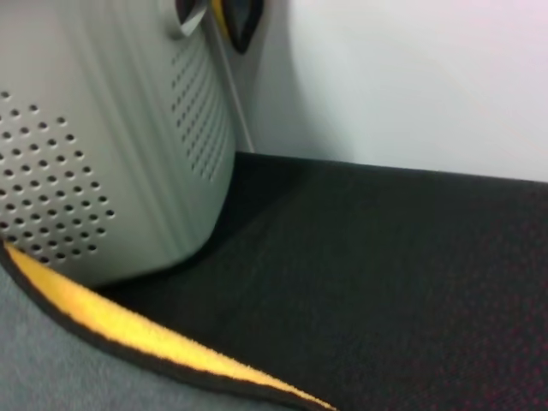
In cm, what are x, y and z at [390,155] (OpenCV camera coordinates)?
(10.0, -4.6, 46.6)

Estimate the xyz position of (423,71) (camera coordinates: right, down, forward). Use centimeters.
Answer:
(11.1, -10.5, 40.5)

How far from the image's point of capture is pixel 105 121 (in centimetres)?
29.2

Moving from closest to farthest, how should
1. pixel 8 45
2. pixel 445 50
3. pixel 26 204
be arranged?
pixel 8 45 → pixel 26 204 → pixel 445 50

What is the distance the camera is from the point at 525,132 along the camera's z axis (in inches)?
15.47

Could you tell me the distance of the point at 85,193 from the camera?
1.026ft

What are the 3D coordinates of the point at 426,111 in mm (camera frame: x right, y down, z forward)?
(120, -77, 424)

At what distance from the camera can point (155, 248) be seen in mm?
350

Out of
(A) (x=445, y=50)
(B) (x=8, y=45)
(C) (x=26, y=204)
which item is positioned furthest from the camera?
(A) (x=445, y=50)

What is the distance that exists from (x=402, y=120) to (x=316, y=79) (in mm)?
84

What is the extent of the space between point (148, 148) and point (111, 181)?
29 millimetres

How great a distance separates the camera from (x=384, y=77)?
425mm

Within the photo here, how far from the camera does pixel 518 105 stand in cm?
38.4

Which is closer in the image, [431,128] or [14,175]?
[14,175]

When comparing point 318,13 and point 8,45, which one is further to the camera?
point 318,13

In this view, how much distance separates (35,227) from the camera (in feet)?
1.06

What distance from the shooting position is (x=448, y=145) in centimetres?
43.2

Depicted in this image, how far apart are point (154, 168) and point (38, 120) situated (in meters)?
0.07

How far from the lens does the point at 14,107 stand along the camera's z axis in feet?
0.91

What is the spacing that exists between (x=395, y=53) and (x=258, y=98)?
0.496ft

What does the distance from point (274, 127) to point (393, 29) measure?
16.3cm

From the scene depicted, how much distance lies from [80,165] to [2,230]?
0.07 metres
